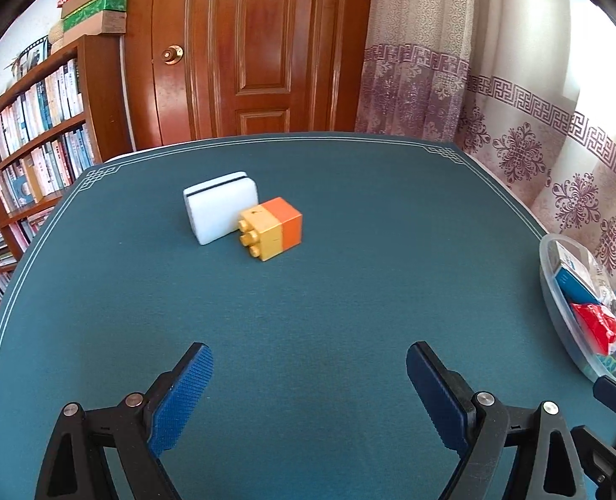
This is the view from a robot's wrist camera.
What's the z-distance of the yellow-and-orange block from the camera (centimetres)? No need to be exact.

About 19 centimetres

At which pixel can you see the tabletop, and how far away, in centimetres?

(352, 296), 19 centimetres

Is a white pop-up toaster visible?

No

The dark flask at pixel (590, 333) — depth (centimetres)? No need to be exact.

This image doesn't seem to have a dark flask in it.

